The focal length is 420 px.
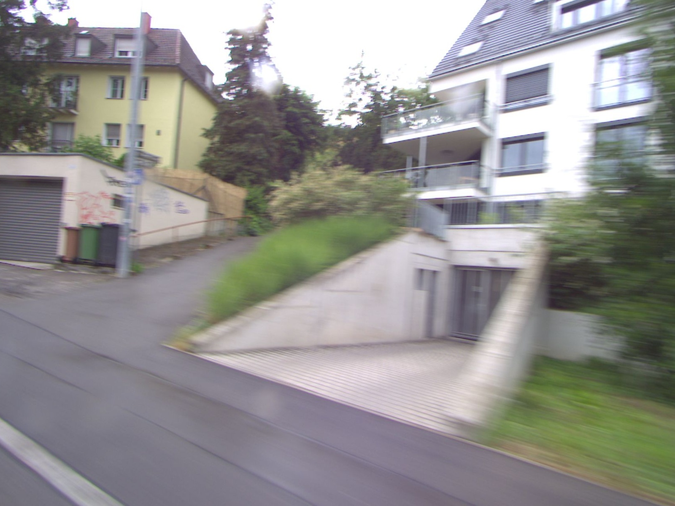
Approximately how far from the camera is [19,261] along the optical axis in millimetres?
12089

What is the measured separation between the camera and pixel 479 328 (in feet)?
43.3

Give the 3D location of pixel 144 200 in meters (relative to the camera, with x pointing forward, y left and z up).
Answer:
(13.98, 6.32, 1.65)

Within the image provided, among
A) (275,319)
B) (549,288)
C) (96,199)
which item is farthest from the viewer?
(96,199)

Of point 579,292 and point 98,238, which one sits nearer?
point 579,292

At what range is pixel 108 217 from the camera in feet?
41.0

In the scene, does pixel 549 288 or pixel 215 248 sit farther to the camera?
pixel 215 248

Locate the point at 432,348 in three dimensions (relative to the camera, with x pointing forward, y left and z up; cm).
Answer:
(1053, -244, -236)

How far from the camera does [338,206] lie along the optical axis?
37.3 ft

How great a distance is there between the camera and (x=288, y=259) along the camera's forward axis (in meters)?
7.53

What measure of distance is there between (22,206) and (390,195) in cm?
1050

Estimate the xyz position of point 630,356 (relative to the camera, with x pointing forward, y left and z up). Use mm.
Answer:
(5899, -4278, -1458)

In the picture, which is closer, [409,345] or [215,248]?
[409,345]

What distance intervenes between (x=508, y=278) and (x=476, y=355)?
3.59 meters

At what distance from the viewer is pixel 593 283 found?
7.88m

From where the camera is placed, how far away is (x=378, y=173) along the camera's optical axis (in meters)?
10.8

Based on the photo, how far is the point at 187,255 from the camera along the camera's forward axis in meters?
13.3

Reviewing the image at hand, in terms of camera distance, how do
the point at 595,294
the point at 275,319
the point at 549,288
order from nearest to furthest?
the point at 275,319
the point at 595,294
the point at 549,288

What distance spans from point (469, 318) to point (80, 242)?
1132cm

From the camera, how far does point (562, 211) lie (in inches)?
326

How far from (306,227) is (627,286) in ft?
25.1

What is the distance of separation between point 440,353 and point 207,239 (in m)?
8.94

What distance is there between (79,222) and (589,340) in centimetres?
1252
